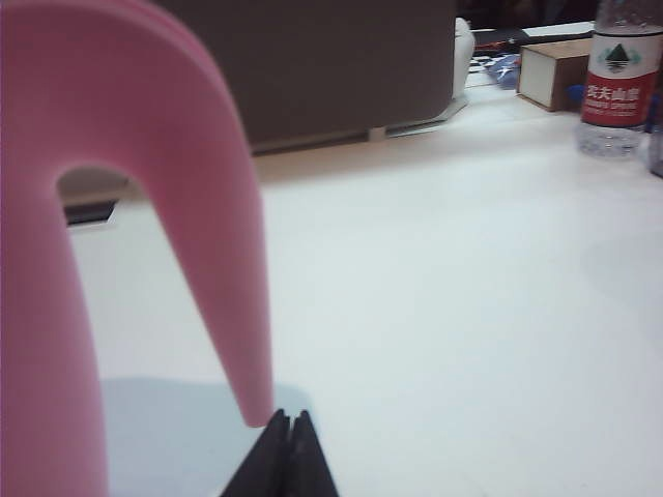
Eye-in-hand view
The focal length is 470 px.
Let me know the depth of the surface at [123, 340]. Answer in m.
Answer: Approx. 0.324 meters.
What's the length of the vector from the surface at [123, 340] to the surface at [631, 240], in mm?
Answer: Approx. 395 millimeters.
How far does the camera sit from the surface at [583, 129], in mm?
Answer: Approx. 537 millimeters.
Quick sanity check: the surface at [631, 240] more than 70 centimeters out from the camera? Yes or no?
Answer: No.
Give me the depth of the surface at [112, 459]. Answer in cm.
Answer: Approx. 24.3 centimeters.
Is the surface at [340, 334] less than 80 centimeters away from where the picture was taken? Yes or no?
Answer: Yes.
